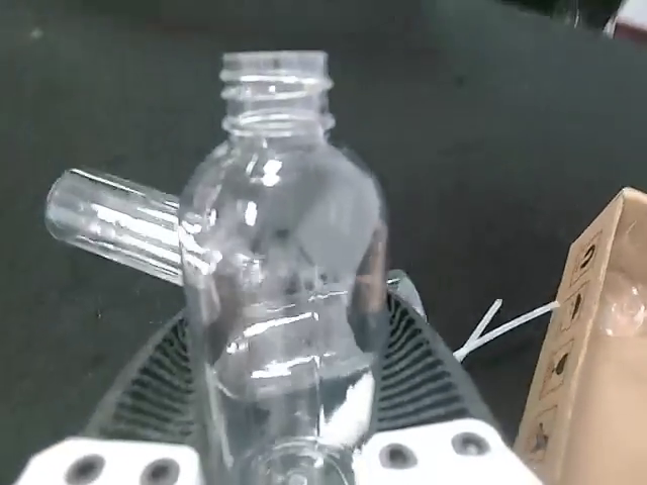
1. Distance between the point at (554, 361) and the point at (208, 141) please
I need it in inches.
Roughly 9.1 in
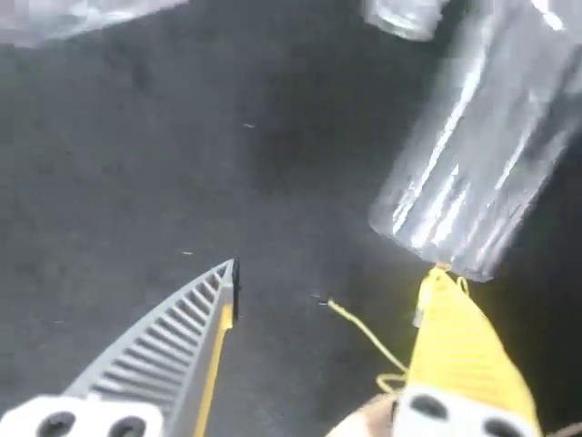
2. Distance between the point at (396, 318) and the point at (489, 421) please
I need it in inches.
Roughly 3.9 in
